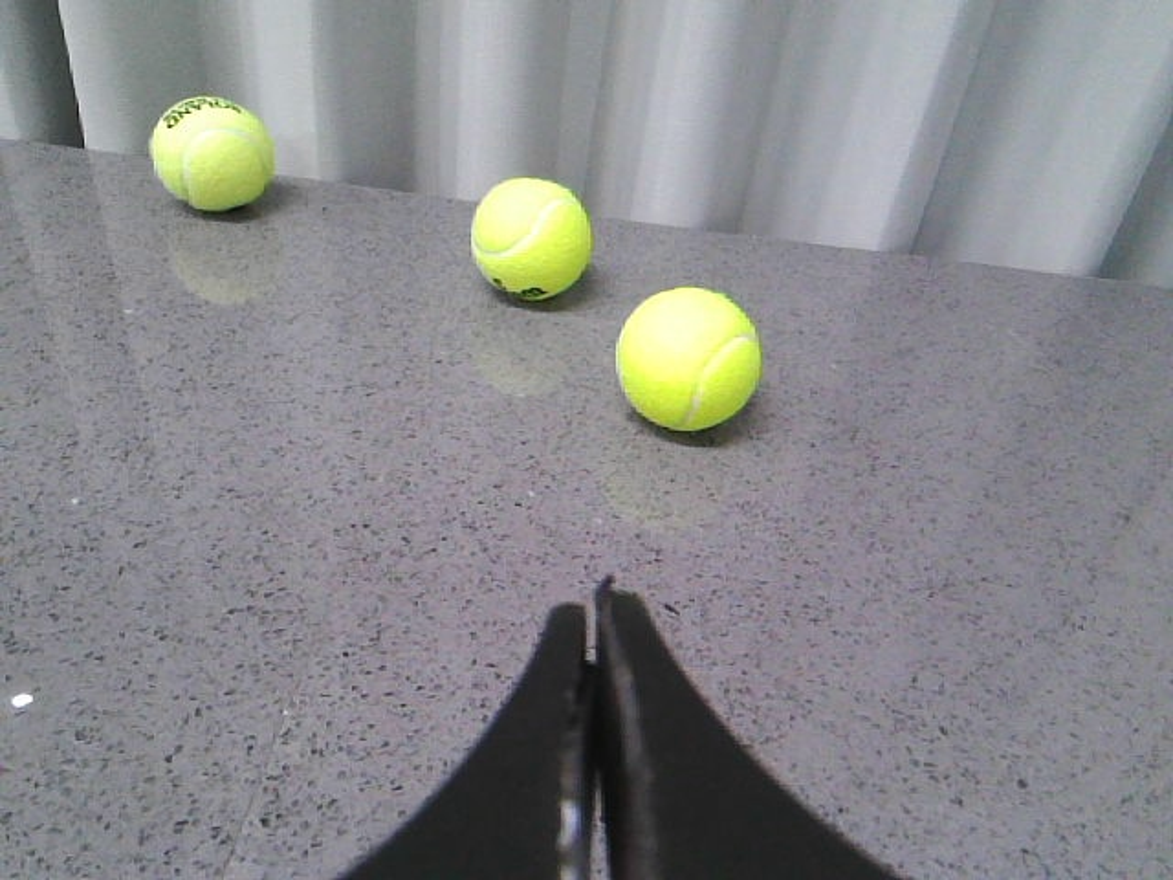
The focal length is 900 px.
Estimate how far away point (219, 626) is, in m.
0.304
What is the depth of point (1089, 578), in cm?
37.4
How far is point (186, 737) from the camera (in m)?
0.270
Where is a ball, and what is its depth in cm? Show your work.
Pixel: (209, 145)
Edge pixels: (186, 200), (239, 106)
Size in the image = √((239 - 186)² + (200 - 106)²) = 108 px
Real size ≈ 6.4 cm
Depth = focal length · real size / size in the image = 900 · 6.4 / 108 = 53.3 cm
